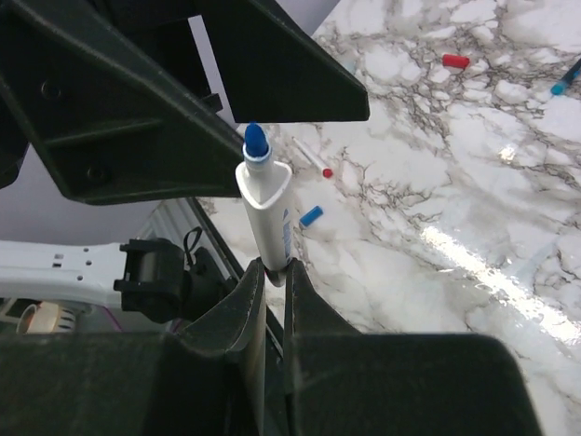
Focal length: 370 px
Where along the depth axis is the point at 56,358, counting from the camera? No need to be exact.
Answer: About 3 centimetres.
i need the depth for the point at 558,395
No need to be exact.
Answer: About 27 centimetres.
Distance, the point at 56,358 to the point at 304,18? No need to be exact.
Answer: About 73 centimetres.
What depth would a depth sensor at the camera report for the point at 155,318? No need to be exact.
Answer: About 44 centimetres.
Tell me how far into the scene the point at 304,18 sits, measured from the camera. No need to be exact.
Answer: About 66 centimetres.
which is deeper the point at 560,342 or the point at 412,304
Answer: The point at 412,304.
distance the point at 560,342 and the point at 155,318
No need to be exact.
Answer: About 40 centimetres.
